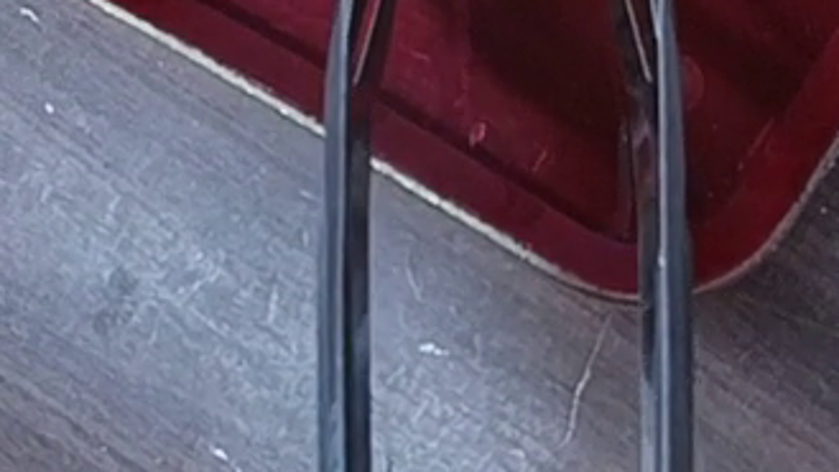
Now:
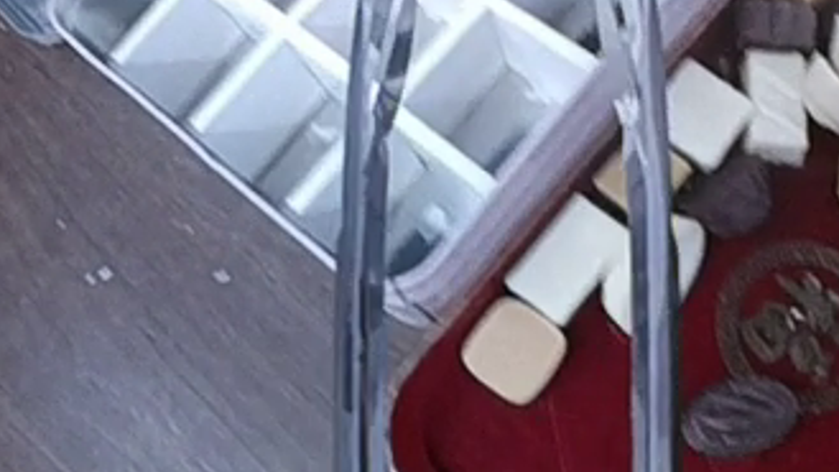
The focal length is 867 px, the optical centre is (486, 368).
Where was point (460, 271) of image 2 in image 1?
out of view
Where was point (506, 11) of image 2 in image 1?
out of view
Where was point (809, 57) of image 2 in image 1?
out of view
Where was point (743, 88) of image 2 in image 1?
out of view
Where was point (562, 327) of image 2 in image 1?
out of view
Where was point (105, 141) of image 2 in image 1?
out of view
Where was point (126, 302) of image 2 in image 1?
out of view
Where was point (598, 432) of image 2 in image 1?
out of view
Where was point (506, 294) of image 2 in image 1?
out of view
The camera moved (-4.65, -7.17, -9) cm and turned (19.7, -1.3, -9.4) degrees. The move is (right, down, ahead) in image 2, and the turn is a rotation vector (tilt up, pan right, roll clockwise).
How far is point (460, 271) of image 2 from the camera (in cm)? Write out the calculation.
In image 1: out of view, so can't triangulate
Depth ≈ 24.3 cm
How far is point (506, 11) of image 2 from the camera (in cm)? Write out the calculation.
In image 1: out of view, so can't triangulate
Depth ≈ 23.7 cm
